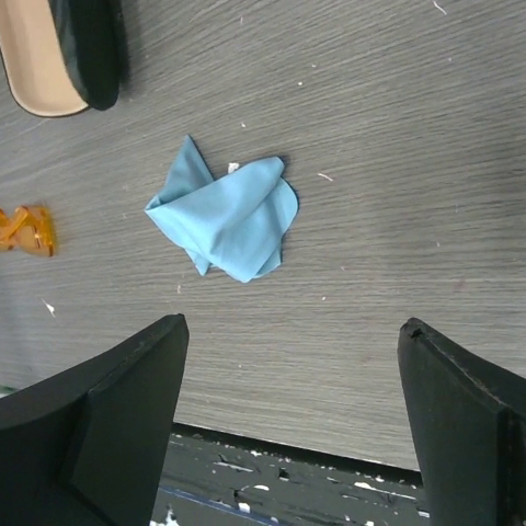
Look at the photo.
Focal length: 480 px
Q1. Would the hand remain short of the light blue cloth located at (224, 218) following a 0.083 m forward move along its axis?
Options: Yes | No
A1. Yes

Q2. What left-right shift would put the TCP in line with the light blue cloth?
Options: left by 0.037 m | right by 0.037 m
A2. left by 0.037 m

